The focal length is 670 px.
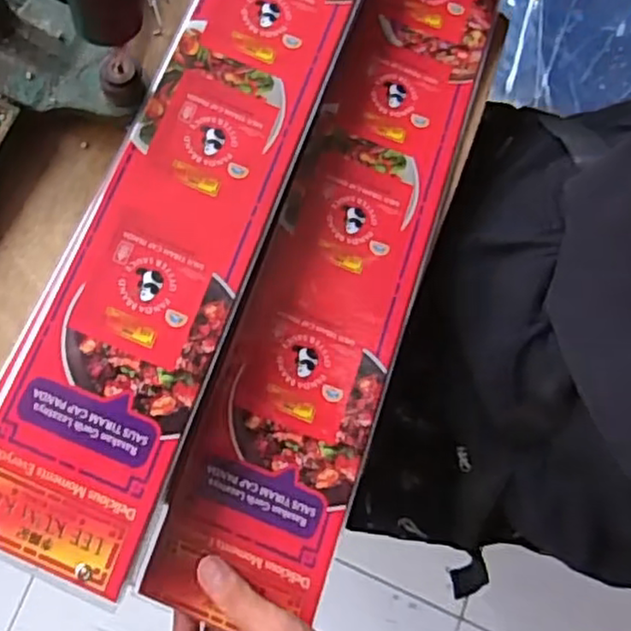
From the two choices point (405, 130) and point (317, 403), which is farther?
point (405, 130)

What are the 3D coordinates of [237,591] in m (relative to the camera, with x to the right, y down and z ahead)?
(-0.053, 0.162, 0.433)

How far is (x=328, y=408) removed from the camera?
48.4cm

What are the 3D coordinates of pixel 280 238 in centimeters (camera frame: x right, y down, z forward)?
(-2.9, -6.0, 49.4)

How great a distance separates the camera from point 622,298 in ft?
1.167

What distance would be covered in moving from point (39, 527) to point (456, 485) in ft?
1.087

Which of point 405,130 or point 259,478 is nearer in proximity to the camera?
point 259,478

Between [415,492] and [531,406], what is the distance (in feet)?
0.454

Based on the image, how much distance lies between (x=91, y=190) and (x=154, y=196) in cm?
6.9

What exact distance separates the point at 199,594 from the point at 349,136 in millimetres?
334

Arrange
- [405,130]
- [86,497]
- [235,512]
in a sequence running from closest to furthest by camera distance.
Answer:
[86,497], [235,512], [405,130]

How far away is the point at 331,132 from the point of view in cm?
51.2

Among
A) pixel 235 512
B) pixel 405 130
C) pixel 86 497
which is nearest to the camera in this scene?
pixel 86 497

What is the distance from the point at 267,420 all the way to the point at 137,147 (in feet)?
0.674

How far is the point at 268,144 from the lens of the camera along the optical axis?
0.462 m

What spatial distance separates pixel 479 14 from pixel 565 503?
15.04 inches

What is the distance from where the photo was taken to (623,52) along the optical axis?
4.597 ft

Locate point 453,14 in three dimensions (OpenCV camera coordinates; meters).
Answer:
(0.112, -0.255, 0.565)

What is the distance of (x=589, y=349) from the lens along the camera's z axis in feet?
1.315

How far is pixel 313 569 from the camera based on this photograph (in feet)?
1.530

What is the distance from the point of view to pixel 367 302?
0.504m

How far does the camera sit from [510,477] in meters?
0.557
